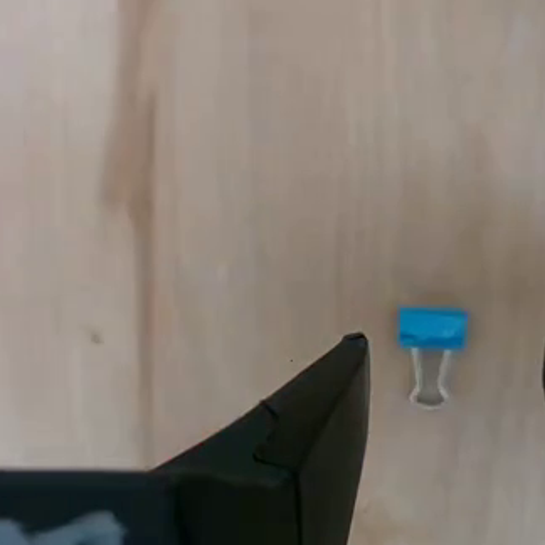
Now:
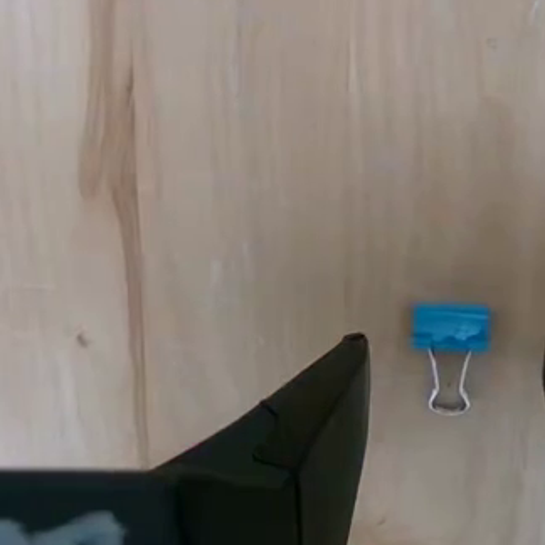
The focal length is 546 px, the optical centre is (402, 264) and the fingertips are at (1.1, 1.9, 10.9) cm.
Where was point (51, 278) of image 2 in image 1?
[69, 280]
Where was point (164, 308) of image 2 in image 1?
[172, 310]
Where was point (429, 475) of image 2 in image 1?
[410, 465]
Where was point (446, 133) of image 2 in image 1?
[429, 157]
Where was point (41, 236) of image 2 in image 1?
[61, 241]
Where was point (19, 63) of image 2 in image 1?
[51, 82]
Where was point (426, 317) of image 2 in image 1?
[411, 319]
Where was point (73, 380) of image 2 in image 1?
[84, 377]
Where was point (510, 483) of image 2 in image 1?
[483, 473]
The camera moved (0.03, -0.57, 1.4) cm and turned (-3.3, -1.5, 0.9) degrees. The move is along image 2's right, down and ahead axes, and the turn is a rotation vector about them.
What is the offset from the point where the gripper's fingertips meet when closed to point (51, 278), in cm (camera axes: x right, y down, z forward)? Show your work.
Same point in image 1: (69, 280)
Lens distortion: small
With the camera's turn undone = (69, 280) rotated by (3.3, 1.5, -0.9) degrees = (88, 254)
Shift in x = 88 - 51 = 37 px
Pixels from centre = 88 - 402 = -314 px
Depth = (focal length · move right - pixels from centre · move ahead) / shift = (546 · 0.03 - (-314) · 1.4) / 37 = (16.38 - (-439.6)) / 37 = 455.98 / 37 = 12.3 cm
Right of the camera = (x - centre x) · depth / focal length = (51 - 402) · 12.3 / 546 = -7.9 cm
Down from the camera = (y - centre y) · depth / focal length = (278 - 264) · 12.3 / 546 = 0.3 cm
Offset = (right, down, depth) - fingertips = (-7.9, 0.3, 12.3) - (1.1, 1.9, 10.9) = (-9.0, -1.6, 1.4) cm
If I closed now, would that point be between the fingertips? no
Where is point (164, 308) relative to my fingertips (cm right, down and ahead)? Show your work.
Same point in image 1: (172, 310)
Lens distortion: small
With the camera's turn undone = (172, 310) rotated by (3.3, 1.5, -0.9) degrees = (190, 282)
Shift in x = 190 - 164 = 26 px
Pixels from centre = 190 - 402 = -212 px
Depth = (focal length · move right - pixels from centre · move ahead) / shift = (546 · 0.03 - (-212) · 1.4) / 26 = (16.38 - (-296.8)) / 26 = 313.18 / 26 = 12.0 cm
Right of the camera = (x - centre x) · depth / focal length = (164 - 402) · 12.0 / 546 = -5.2 cm
Down from the camera = (y - centre y) · depth / focal length = (308 - 264) · 12.0 / 546 = 1.0 cm
Offset = (right, down, depth) - fingertips = (-5.2, 1.0, 12.0) - (1.1, 1.9, 10.9) = (-6.3, -0.9, 1.1) cm
If I closed now, would that point be between the fingertips? no
